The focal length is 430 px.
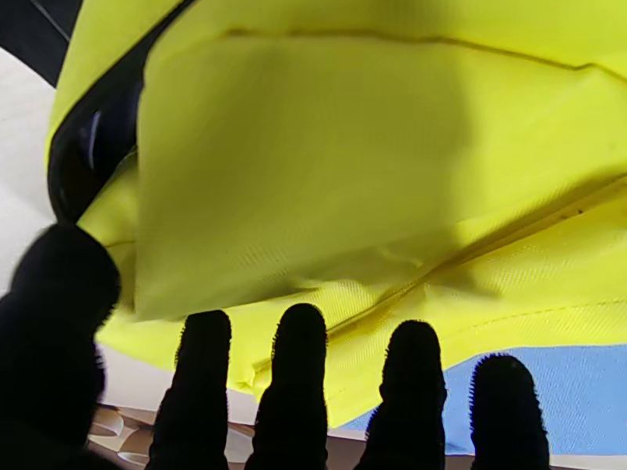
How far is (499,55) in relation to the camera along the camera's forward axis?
0.14 m

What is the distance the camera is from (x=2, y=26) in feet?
0.56

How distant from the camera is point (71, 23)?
0.16 meters

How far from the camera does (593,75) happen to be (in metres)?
0.14

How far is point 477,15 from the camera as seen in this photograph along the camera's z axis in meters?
0.13

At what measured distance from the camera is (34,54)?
0.18 metres

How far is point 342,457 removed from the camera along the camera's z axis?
595mm

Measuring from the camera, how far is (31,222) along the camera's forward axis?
312 mm
